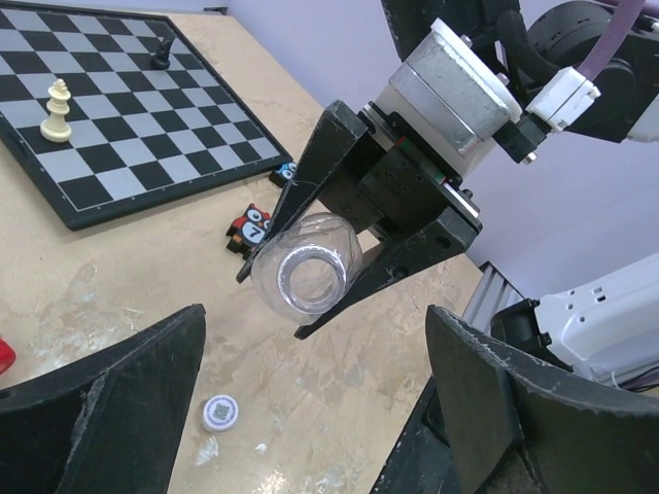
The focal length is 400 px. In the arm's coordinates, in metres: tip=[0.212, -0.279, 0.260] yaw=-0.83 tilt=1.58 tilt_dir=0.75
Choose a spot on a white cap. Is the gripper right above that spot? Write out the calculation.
White cap: at (220, 409)
Going straight down, the gripper lands at: (162, 470)
Error right in the image ≈ 0.034 m
Error up in the image ≈ 0.052 m
Image right, in the arm's axes = (cos(yaw), sin(yaw)) = (cos(-0.83), sin(-0.83)) = (0.675, -0.738)
Image up, in the arm's axes = (-sin(yaw), cos(yaw)) = (0.738, 0.675)
Move = error right · image right + error up · image up = 0.034 · (0.675, -0.738) + 0.052 · (0.738, 0.675) = (0.061, 0.010) m
Target = tip + move = (0.212, -0.279) + (0.061, 0.010) = (0.273, -0.269) m
Length of the move = √(0.061² + 0.010²) = 0.062 m
Lined up (within 0.02 m)? 0.062 ≥ 0.02, so no
